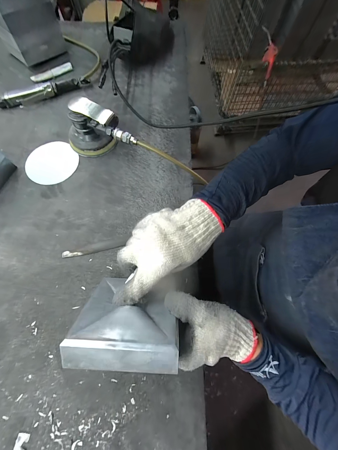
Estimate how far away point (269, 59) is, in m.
0.955
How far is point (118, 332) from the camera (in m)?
0.243
